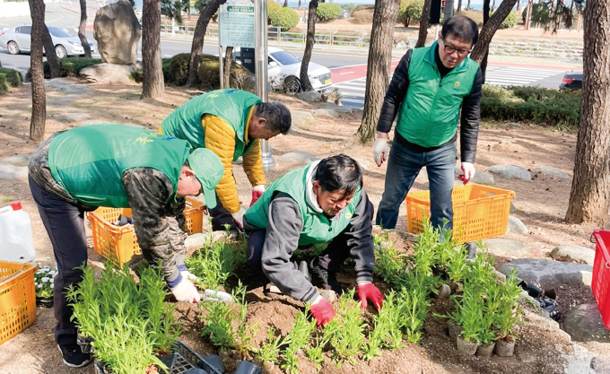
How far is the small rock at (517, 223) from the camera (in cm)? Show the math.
Edge pixels: (508, 228), (527, 228)
Real size ≈ 19.3 cm
Apparent size = 527 - 508 = 19 px
Focal length ≈ 560 px
Distance from the camera = focal length · real size / apparent size = 560 · 19.3 / 19 = 568.8 cm
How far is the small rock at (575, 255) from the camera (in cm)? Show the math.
Edge pixels: (550, 251), (594, 258)
Real size ≈ 37.1 cm
Apparent size = √((594 - 550)² + (258 - 251)²) = 45 px
Distance from the camera = focal length · real size / apparent size = 560 · 37.1 / 45 = 461.7 cm
